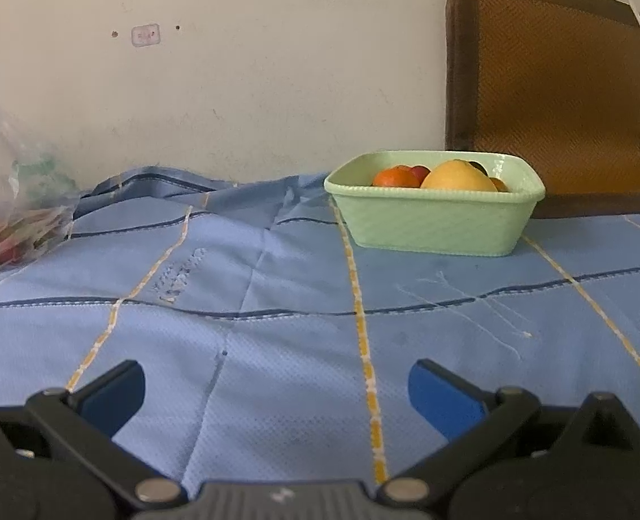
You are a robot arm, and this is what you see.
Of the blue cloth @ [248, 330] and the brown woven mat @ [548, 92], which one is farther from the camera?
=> It's the brown woven mat.
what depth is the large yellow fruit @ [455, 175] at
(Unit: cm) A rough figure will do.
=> Estimated at 30 centimeters.
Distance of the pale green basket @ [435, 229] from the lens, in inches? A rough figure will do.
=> I'd estimate 12 inches.
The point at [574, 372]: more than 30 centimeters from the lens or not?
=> Nope
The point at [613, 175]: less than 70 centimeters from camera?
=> Yep
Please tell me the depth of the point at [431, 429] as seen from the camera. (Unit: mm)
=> Estimated at 160 millimeters.
